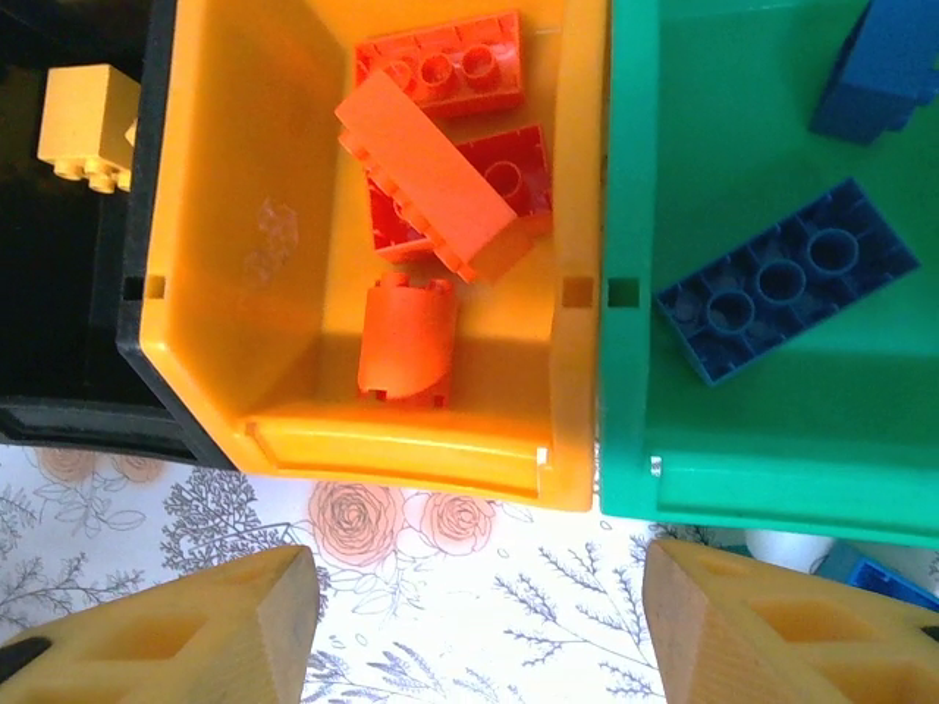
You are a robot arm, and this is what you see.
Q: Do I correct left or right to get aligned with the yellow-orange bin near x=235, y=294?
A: For the yellow-orange bin near x=235, y=294, it's left.
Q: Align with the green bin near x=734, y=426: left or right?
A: Looks like right.
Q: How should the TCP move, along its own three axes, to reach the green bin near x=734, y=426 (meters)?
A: It's 0.083 meters right, 0.027 meters down and 0.085 meters forward.
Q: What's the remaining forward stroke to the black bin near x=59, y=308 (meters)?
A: 0.162 meters forward.
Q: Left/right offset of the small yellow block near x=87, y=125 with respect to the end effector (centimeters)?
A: Probably 15.4 centimeters left.
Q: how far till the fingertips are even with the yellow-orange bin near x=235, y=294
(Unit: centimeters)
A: 9.7 centimeters or so.
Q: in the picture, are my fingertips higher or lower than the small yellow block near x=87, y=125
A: The fingertips are lower in the picture.
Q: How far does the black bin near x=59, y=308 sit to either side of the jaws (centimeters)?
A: About 18.0 centimeters left.
